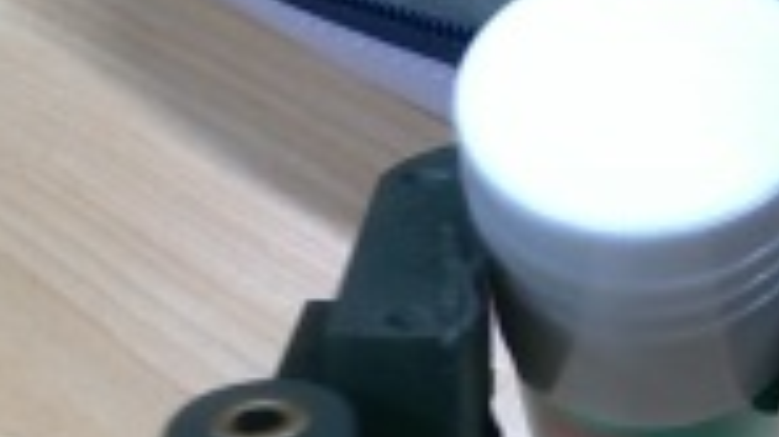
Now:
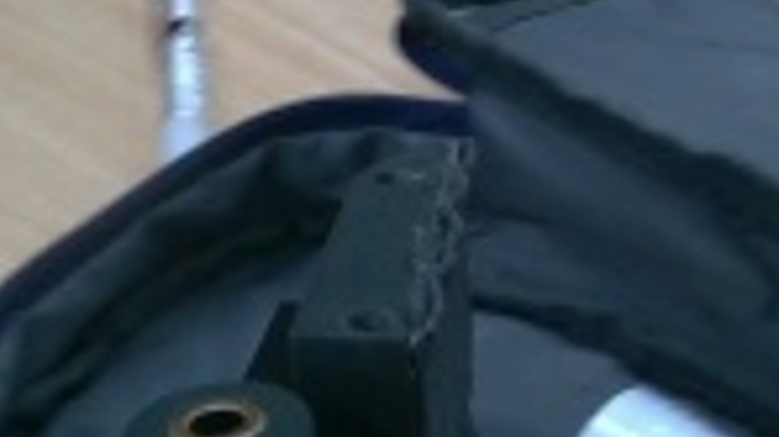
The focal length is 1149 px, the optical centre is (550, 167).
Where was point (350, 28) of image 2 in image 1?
out of view
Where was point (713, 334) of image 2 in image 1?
out of view
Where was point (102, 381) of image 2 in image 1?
out of view
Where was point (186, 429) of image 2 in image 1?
on the gripper
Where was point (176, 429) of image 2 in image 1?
on the gripper
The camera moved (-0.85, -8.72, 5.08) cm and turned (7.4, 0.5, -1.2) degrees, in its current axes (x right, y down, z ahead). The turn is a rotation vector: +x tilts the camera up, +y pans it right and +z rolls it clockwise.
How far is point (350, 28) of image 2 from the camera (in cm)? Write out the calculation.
Same point in image 1: out of view, so can't triangulate
Depth ≈ 31.3 cm
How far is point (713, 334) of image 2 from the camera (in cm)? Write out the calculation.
Same point in image 1: out of view, so can't triangulate
Depth ≈ 20.4 cm
